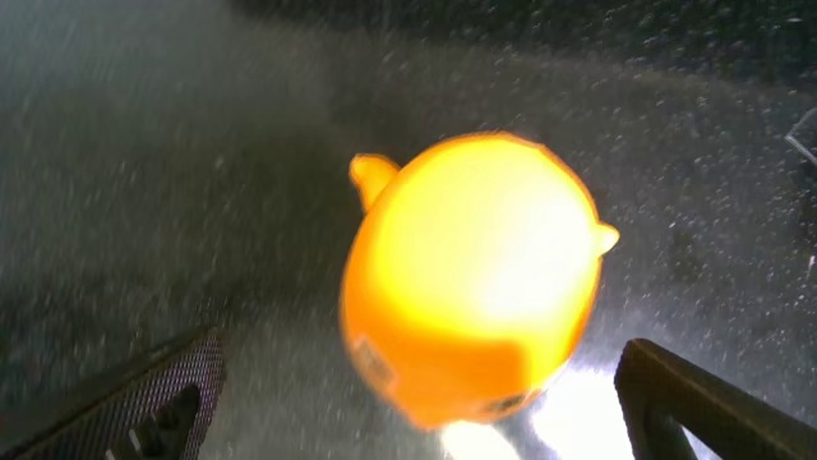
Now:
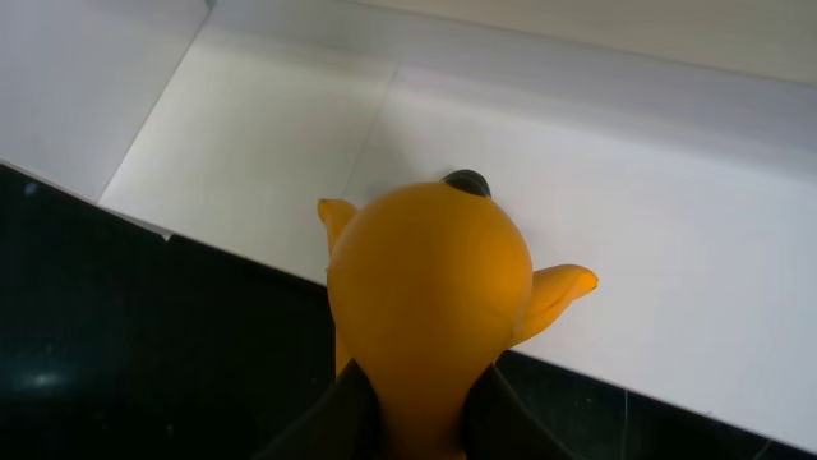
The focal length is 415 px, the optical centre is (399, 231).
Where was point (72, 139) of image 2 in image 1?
out of view
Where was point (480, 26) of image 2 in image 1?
out of view
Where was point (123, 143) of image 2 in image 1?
out of view
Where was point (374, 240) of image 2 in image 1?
moved
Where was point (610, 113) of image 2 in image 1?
out of view
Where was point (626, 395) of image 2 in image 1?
out of view
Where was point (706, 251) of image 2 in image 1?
out of view
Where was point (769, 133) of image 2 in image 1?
out of view
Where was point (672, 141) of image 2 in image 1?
out of view
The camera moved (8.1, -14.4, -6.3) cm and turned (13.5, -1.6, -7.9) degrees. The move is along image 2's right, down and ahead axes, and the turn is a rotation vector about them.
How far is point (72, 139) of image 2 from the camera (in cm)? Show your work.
Match in image 1: out of view, so can't triangulate
Depth by eye: about 24.7 cm
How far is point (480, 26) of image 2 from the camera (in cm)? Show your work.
Match in image 1: out of view, so can't triangulate
Depth by eye: about 27.6 cm
